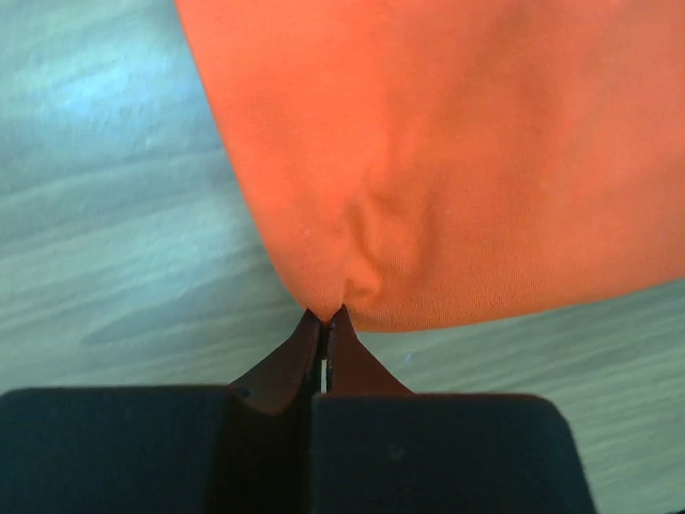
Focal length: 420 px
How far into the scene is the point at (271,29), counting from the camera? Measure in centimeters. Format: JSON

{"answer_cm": 11.5}

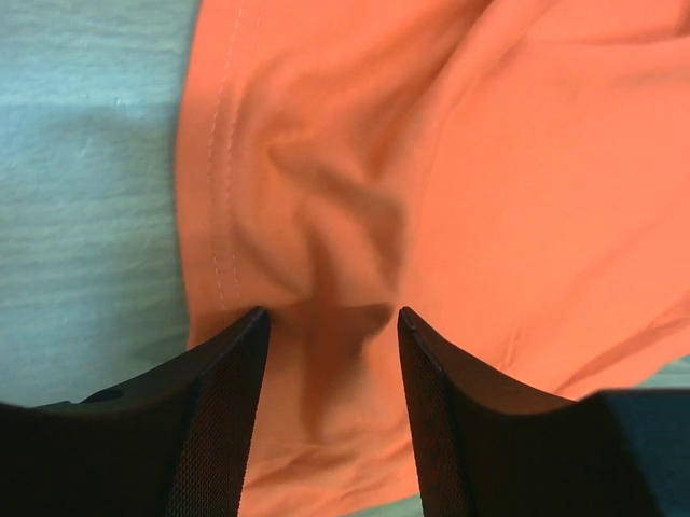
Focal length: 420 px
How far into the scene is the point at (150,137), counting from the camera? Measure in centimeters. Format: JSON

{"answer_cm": 12.6}

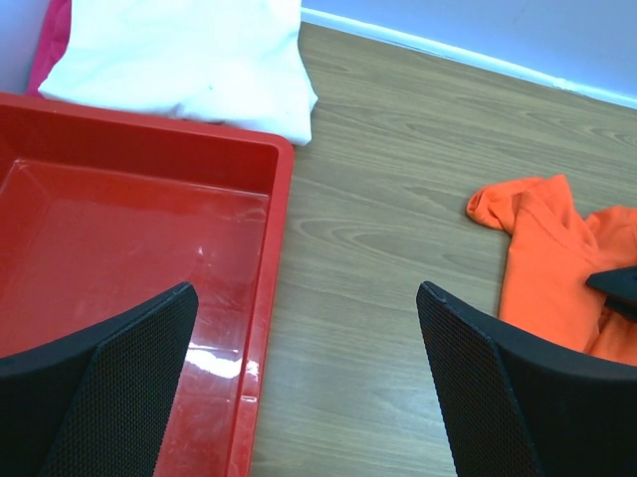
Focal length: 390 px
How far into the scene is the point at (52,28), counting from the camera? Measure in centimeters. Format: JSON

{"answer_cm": 39.3}

